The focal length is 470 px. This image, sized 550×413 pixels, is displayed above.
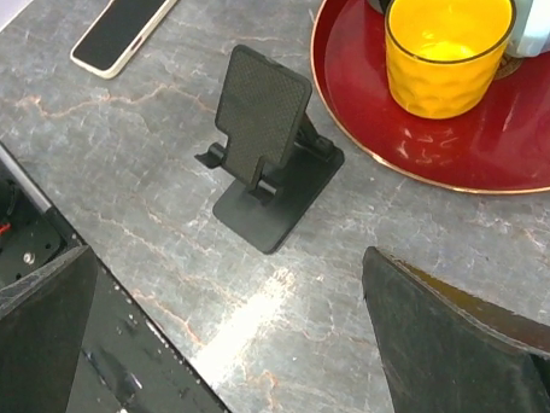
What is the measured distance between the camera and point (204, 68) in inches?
19.56

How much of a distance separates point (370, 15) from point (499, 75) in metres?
0.14

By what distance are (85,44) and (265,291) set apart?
367mm

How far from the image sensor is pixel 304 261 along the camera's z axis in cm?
39.9

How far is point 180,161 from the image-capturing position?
0.46 m

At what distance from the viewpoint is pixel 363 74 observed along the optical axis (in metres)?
0.45

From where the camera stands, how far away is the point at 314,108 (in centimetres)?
45.0

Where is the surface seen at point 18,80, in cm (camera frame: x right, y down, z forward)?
(-31.7, -15.6, 55.2)

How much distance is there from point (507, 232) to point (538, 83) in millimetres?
135

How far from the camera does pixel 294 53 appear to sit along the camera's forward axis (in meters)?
0.48

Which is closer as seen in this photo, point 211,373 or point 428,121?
point 211,373

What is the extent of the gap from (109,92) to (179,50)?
0.09 metres

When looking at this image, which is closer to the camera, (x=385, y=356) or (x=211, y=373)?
(x=385, y=356)

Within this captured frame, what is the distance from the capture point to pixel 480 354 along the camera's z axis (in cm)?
8.3

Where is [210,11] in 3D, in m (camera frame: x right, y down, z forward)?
(-0.074, -0.222, 0.525)

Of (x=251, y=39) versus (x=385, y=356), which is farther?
(x=251, y=39)

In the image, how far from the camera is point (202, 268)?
41.5 cm

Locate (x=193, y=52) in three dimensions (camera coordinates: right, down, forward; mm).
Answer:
(-90, -169, 508)

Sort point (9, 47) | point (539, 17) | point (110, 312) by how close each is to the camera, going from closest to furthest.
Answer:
point (539, 17)
point (110, 312)
point (9, 47)

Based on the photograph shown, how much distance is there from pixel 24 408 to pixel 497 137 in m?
0.40

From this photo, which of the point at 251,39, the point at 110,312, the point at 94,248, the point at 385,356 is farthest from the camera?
the point at 251,39

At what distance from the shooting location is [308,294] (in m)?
0.39

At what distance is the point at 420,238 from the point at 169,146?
0.826 feet
